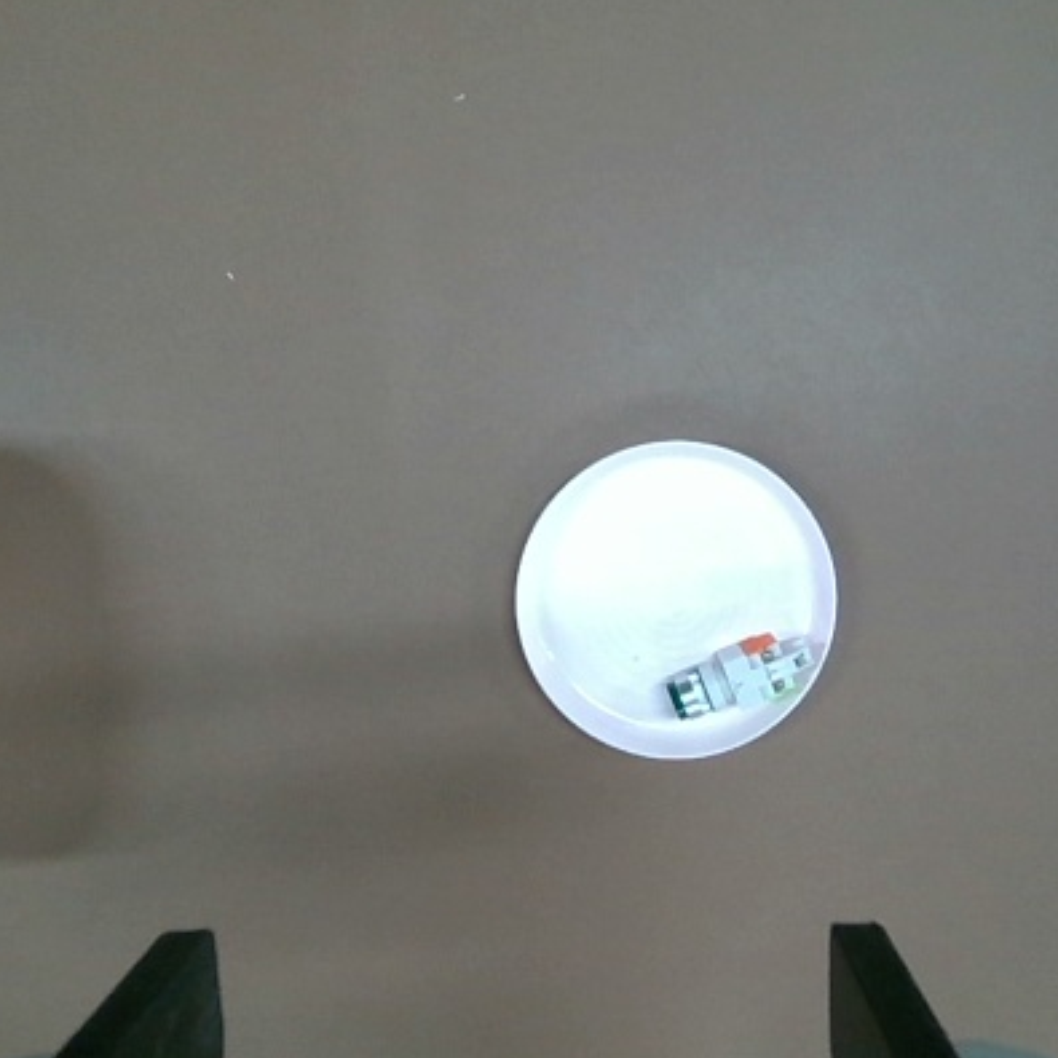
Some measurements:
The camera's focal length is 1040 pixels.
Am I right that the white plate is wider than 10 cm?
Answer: Yes.
